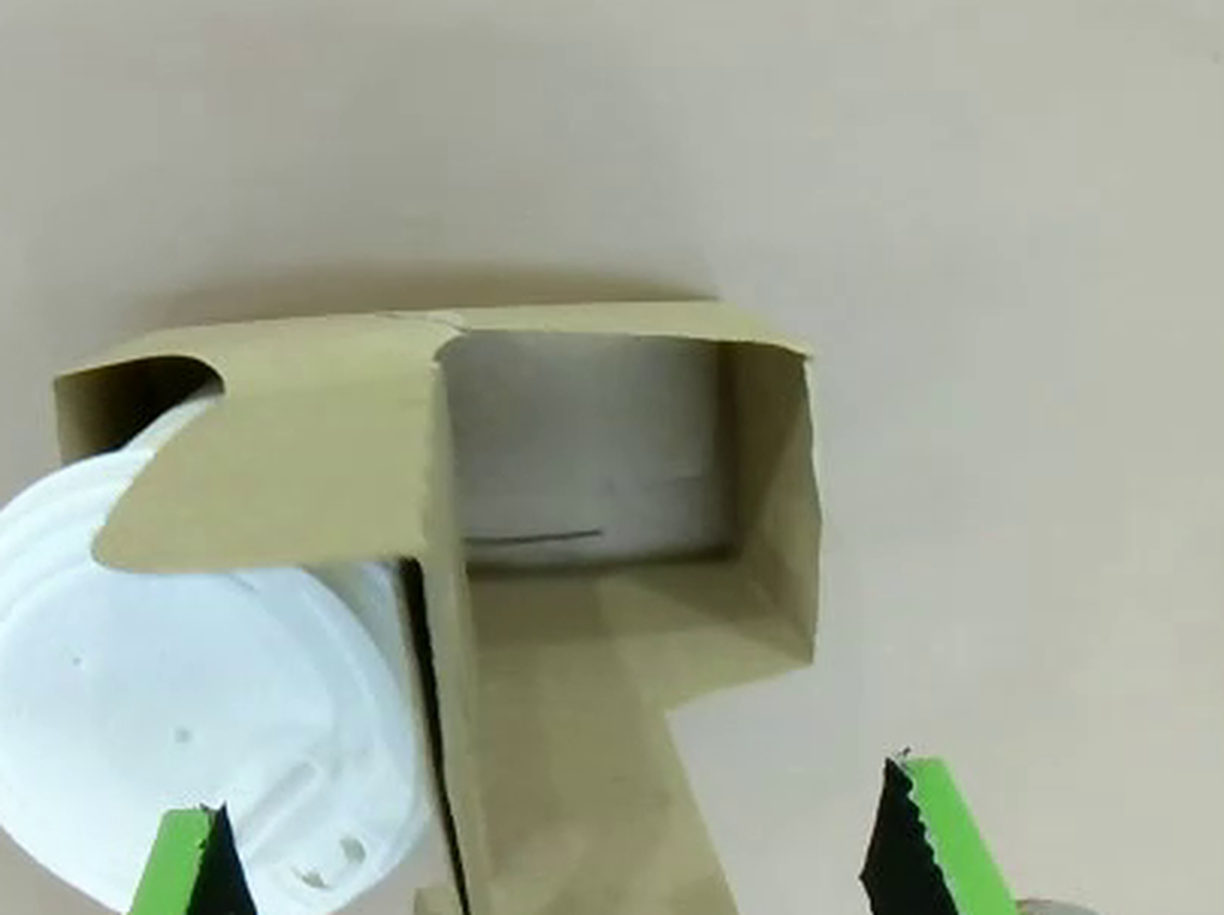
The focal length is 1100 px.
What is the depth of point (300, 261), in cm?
31.7
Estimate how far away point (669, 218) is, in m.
0.319
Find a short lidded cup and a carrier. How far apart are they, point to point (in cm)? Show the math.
Short lidded cup: pixel (131, 705), depth ≈ 17.5 cm
Carrier: pixel (769, 511), depth ≈ 30.7 cm
Offset in the image plane ≈ 14.3 cm
Depth offset = 30.7 - 17.5 = 13.2 cm
Straight-line distance = √(offset in the image plane² + depth offset²) = √(14.3² + 13.2²) = 19.5 cm
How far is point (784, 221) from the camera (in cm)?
32.0
